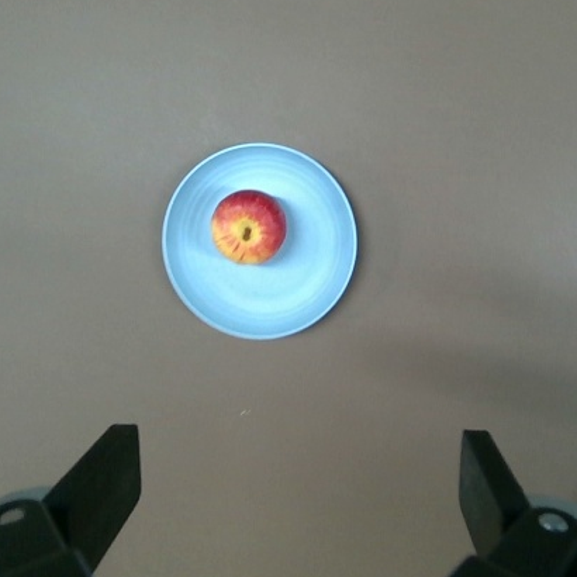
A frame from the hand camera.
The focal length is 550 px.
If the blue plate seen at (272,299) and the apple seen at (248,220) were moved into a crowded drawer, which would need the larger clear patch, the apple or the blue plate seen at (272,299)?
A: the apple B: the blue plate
B: the blue plate
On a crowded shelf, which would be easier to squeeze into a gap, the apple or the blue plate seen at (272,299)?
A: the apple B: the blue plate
A: the apple
